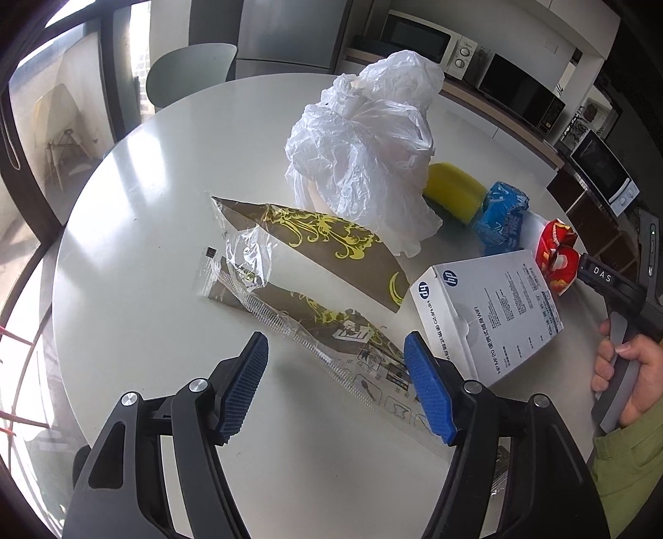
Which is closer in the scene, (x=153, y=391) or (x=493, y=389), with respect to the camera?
(x=153, y=391)

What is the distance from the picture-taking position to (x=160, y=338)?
0.111 m

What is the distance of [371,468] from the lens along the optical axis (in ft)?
0.324

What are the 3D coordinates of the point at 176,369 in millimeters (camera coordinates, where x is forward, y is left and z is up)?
(106, 82, -49)

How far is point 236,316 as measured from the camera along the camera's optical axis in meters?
0.129

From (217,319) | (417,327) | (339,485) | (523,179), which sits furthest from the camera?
(523,179)

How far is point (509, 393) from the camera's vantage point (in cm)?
13.3

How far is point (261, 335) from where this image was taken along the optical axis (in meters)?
0.103

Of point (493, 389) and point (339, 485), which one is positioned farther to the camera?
point (493, 389)

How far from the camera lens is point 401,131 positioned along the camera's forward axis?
0.133 meters

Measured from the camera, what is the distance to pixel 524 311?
13.0 centimetres

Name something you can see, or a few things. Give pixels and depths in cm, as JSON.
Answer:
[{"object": "crumpled white plastic bag", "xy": [365, 158], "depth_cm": 11.9}, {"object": "yellow sponge", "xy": [454, 191], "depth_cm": 18.1}, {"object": "crumpled blue wrapper", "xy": [504, 216], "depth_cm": 15.8}]

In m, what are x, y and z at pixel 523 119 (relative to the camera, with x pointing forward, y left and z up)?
(0.812, -0.917, 0.757)

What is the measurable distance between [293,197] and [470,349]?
159 mm

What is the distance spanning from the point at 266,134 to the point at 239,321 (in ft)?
0.679

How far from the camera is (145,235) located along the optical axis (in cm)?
14.2

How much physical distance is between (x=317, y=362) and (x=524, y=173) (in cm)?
54.6

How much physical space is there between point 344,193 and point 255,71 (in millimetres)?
1259
